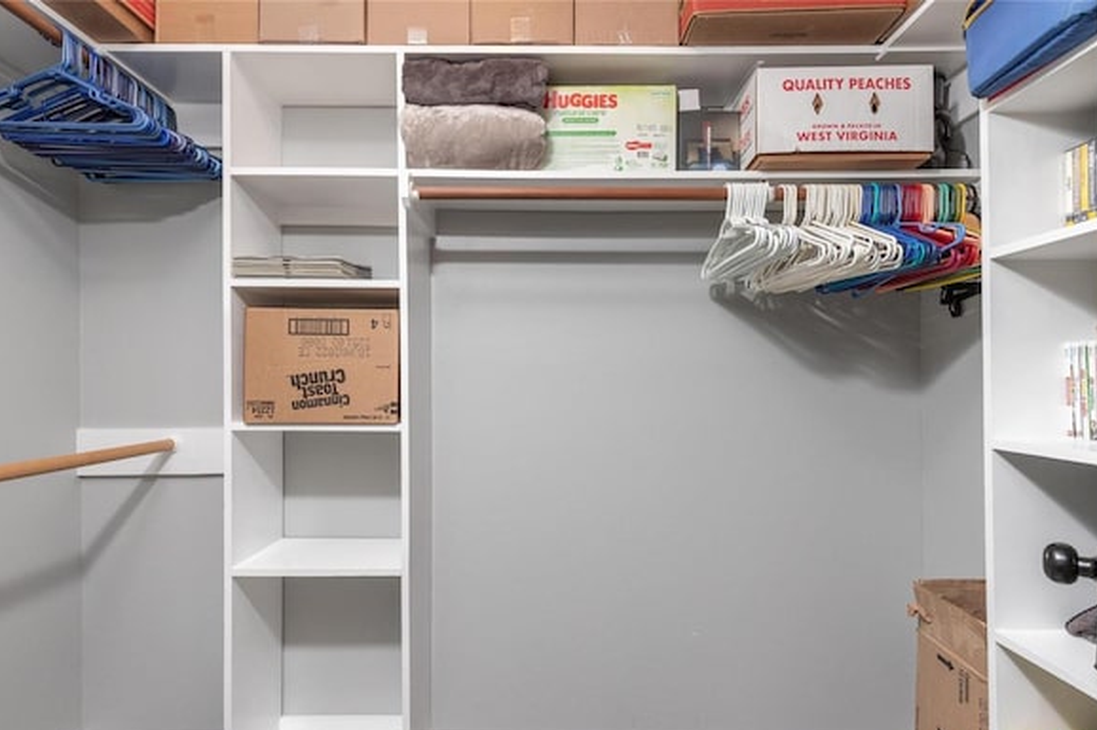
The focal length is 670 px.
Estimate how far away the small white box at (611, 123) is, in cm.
182.1
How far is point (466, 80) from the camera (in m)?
1.711
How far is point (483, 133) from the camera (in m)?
1.731
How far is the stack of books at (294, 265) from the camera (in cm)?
180.6
